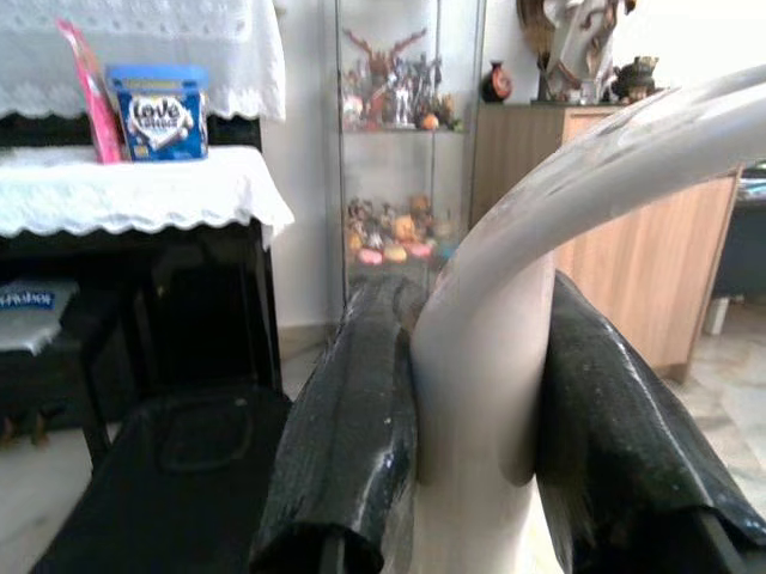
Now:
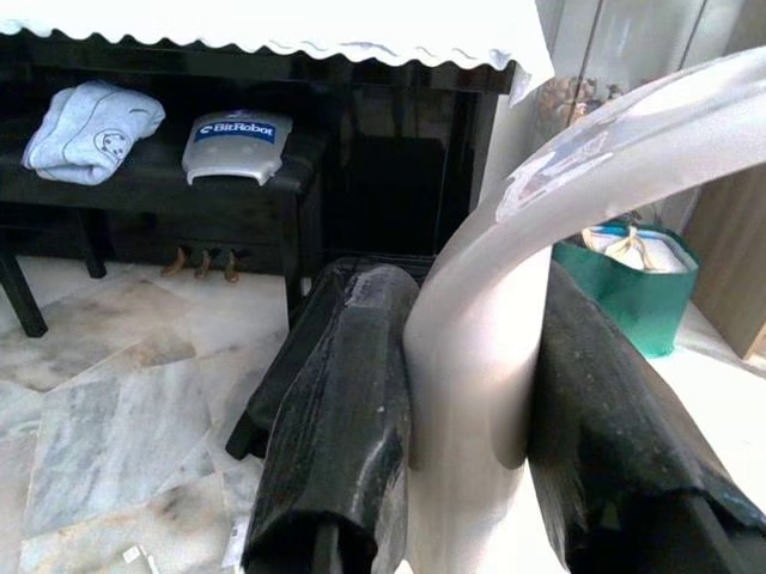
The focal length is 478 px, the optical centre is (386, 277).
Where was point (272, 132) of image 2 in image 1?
[50, 297]
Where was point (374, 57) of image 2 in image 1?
[133, 229]
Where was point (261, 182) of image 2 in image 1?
[35, 352]
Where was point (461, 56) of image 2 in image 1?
[210, 217]
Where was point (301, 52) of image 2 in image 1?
[62, 230]
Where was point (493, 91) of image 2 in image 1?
[247, 239]
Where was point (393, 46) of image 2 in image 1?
[147, 215]
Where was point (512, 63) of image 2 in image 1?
[255, 220]
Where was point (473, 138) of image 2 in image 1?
[251, 272]
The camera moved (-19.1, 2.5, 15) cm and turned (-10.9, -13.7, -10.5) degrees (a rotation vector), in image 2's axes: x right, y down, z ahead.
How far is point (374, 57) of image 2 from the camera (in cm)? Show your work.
In image 1: (133, 229)
Lens distortion: small
With the camera's turn undone = (133, 229) rotated by (10.9, 13.7, 10.5) degrees = (277, 109)
Parallax in x = 277 - 374 = -97 px
Pixels from centre = 277 - 386 = -109 px
Depth = (focal length * move right - pixels from centre * move ahead) / parallax = (478 * (-19.1) - (-109) * 15) / (-97) = (-9129.8 - (-1635)) / (-97) = -7494.8 / (-97) = 77.3 cm
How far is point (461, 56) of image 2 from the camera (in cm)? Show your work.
In image 1: (210, 217)
Lens distortion: small
With the camera's turn undone = (210, 217) rotated by (10.9, 13.7, 10.5) degrees = (348, 106)
Parallax in x = 348 - 461 = -113 px
Pixels from centre = 348 - 386 = -38 px
Depth = (focal length * move right - pixels from centre * move ahead) / parallax = (478 * (-19.1) - (-38) * 15) / (-113) = (-9129.8 - (-570)) / (-113) = -8559.8 / (-113) = 75.8 cm
